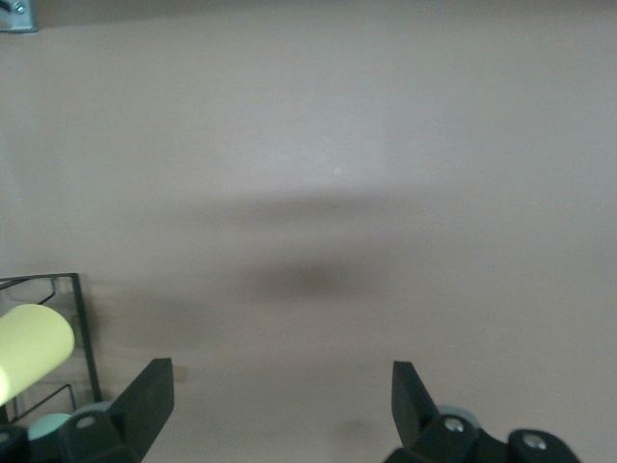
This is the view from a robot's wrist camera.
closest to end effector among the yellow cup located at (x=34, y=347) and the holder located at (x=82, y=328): The yellow cup
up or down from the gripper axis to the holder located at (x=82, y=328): Down
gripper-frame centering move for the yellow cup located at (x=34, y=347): 23.4 cm to the left and 6.1 cm down
